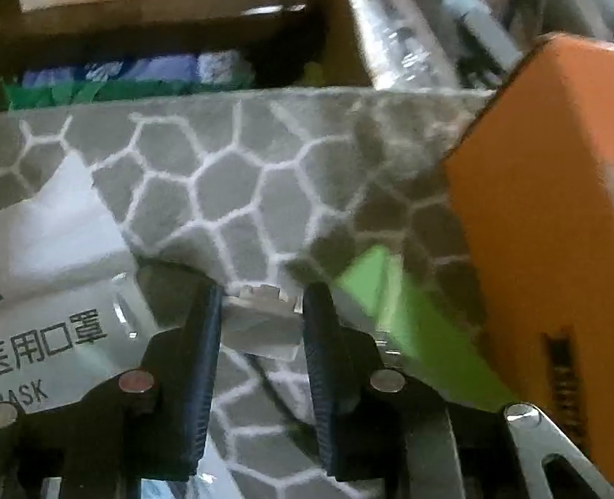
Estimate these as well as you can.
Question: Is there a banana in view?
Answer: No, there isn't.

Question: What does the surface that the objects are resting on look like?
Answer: It is a grey surface with a pattern of pale lines forming roughly hexagonal, stone-like cells.

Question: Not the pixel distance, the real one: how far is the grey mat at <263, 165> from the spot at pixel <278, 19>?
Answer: Best guess: 15.5 inches.

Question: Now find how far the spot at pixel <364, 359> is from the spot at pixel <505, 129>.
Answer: Roughly 5.0 inches in a straight line.

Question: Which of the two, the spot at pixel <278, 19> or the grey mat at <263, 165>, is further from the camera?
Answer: The spot at pixel <278, 19> is the farther one.

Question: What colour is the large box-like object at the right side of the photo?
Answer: Orange

